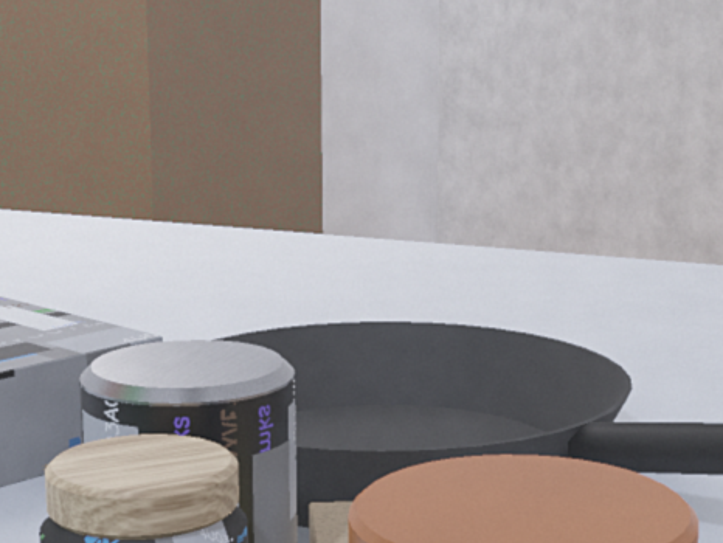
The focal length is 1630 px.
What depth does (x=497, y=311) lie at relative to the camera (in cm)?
114.0

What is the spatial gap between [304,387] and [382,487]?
1.686ft

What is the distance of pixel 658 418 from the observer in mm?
879

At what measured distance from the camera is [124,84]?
2.509 m

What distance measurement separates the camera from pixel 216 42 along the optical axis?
2.666 meters

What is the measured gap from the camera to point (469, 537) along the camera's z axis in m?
0.344

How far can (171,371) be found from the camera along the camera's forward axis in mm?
552

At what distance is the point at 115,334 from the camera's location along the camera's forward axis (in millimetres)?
836

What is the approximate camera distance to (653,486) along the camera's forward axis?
1.232ft

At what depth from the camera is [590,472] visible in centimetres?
38.6

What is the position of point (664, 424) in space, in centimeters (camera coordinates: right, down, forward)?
(12.9, 6.5, 68.8)

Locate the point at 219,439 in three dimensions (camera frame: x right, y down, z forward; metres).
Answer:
(-0.047, 0.055, 0.533)

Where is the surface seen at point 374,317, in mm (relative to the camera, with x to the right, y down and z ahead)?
(9, 32, 1122)
